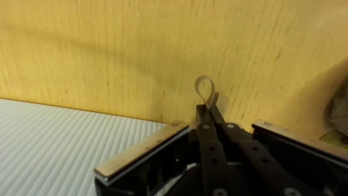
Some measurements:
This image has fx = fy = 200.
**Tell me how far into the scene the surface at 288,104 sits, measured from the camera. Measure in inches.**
9.4 inches

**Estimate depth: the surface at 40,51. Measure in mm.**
206 millimetres

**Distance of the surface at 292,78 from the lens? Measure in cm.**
22.3 centimetres

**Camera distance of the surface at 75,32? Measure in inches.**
7.8 inches

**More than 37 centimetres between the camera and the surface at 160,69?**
no

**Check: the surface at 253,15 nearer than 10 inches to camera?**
yes

